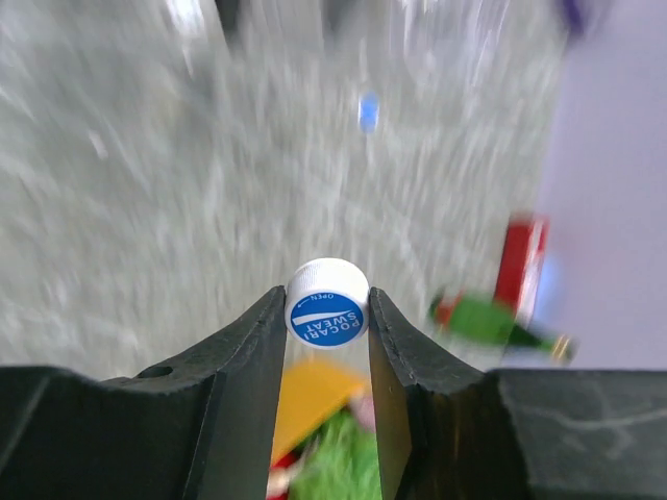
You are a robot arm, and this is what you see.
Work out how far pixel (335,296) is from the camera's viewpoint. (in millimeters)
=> 133mm or so.
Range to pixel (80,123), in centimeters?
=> About 32.7cm.
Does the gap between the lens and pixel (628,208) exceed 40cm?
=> Yes
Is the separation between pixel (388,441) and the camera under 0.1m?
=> Yes
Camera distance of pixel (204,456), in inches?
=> 2.5in.
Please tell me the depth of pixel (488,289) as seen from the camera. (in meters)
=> The camera is 0.655m from pixel (488,289).
